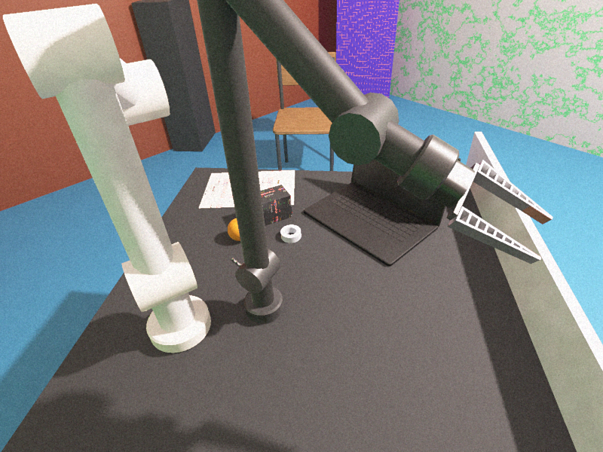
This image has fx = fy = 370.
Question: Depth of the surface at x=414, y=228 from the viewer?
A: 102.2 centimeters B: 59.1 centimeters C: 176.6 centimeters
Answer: A

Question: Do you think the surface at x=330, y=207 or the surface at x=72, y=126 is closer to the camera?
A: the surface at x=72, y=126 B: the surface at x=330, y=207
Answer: A

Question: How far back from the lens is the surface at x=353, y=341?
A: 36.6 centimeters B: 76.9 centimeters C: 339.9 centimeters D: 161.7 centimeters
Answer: B

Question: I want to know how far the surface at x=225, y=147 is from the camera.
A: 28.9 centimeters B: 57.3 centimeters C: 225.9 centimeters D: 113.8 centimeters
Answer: B

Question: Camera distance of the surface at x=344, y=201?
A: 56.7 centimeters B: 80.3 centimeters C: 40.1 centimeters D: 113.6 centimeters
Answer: D

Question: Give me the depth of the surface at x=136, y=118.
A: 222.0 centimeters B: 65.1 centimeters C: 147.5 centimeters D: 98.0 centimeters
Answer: B

